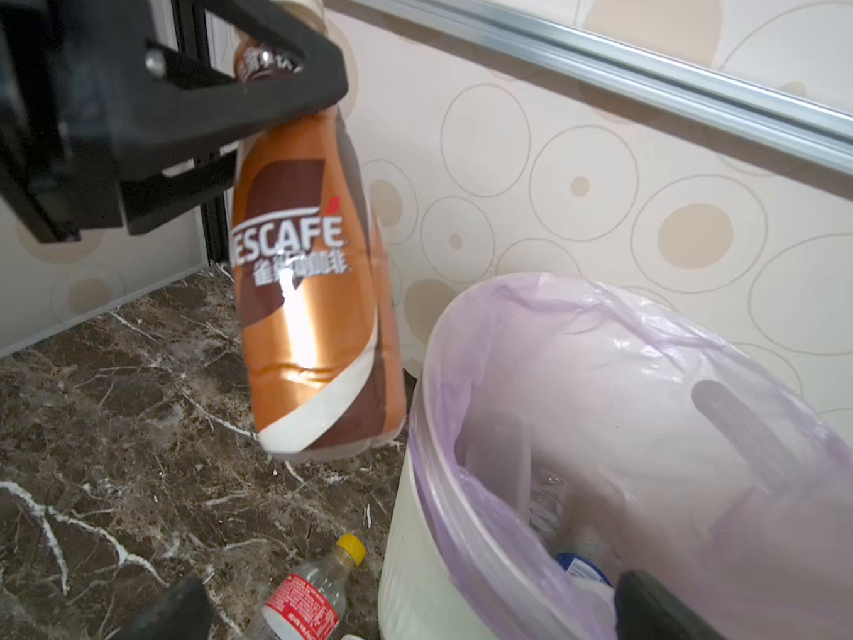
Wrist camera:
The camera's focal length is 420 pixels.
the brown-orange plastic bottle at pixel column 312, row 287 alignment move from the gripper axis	3.0 cm to the left / 4.4 cm up.
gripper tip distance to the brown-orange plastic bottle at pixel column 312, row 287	8.7 cm.
